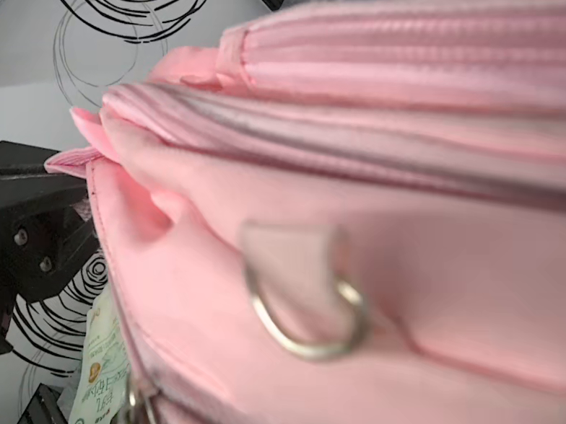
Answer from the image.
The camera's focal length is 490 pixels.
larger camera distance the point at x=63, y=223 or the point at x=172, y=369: The point at x=63, y=223
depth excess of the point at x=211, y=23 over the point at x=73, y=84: 14.4 cm
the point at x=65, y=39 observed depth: 66.5 cm
